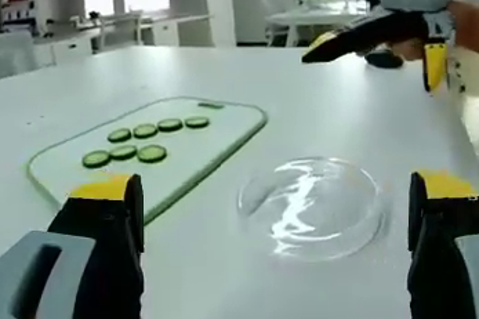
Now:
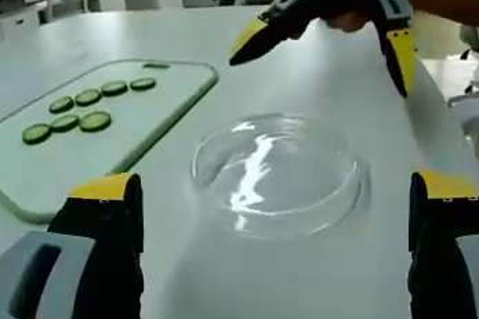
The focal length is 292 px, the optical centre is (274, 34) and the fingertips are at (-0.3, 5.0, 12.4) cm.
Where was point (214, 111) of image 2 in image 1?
[262, 151]
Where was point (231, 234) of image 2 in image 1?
[269, 256]
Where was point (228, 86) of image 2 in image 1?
[276, 128]
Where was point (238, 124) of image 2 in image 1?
[282, 164]
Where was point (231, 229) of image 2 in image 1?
[270, 253]
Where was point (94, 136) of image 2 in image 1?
[151, 166]
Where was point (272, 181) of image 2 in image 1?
[311, 213]
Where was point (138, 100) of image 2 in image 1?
[193, 136]
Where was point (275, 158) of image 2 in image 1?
[316, 195]
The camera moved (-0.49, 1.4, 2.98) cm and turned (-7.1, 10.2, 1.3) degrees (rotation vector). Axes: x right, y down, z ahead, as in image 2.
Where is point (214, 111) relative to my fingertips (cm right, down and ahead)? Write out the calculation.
Match in image 1: (262, 151)
Lens distortion: small
Corrected for the turn = (262, 151) rotated by (7.1, -10.2, -1.3) degrees = (213, 114)
Shift in y = 114 - 111 = 3 px, too small to triangulate
Estimated depth: about 26.7 cm
Right of the camera: about -5.7 cm
Down from the camera: about 7.3 cm
Offset = (right, down, depth) - fingertips = (-5.7, 7.3, 26.7) - (-0.3, 5.0, 12.4) = (-5.4, 2.3, 14.3) cm
If I closed now, would that point be between the fingertips? no
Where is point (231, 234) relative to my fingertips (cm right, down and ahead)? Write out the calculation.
Match in image 1: (269, 256)
Lens distortion: too large to triangulate
Estimated depth: about 13.0 cm
Right of the camera: about -2.3 cm
Down from the camera: about 10.8 cm
Offset = (right, down, depth) - fingertips = (-2.3, 10.8, 13.0) - (-0.3, 5.0, 12.4) = (-2.0, 5.8, 0.6) cm
If I closed now, would that point be between the fingertips? no
